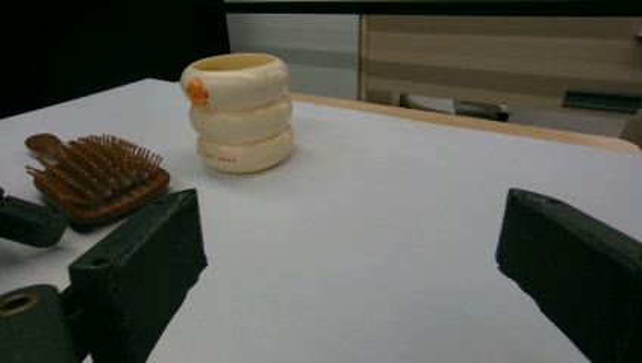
- Checking: how far is the cup near [241, 111] from the surface at [306, 26], in mm? No need to be exact. Write numbers in words.
- one thousand three hundred seventy millimetres
- depth of the cup near [241, 111]
(Unit: mm) No need to be exact. Write numbers in words.
- two hundred ninety-seven millimetres
- Estimate, in the real 3D scene, the distance from the surface at [115, 339] to the surface at [185, 347]. (Unit: mm) No need to be exact. Write numbers in words.
- one hundred thirty-four millimetres
- how far away is the surface at [468, 244] from the camera in this shot
(Unit: mm) No need to be exact. Write numbers in words.
- two hundred thirty-seven millimetres
- Tell me how far it is between the surface at [250, 185] and the surface at [579, 47]. (Unit: mm) No need to be exact. Write numbers in words.
- one thousand three hundred fourteen millimetres
- Find the distance between the surface at [468, 244] and the surface at [312, 130]. (Unit: mm) No need to be exact. Write numbers in words.
- two hundred forty-five millimetres
- Tell me if the surface at [579, 47] is beyond 800 millimetres from the camera. Reply YES or NO.
- YES
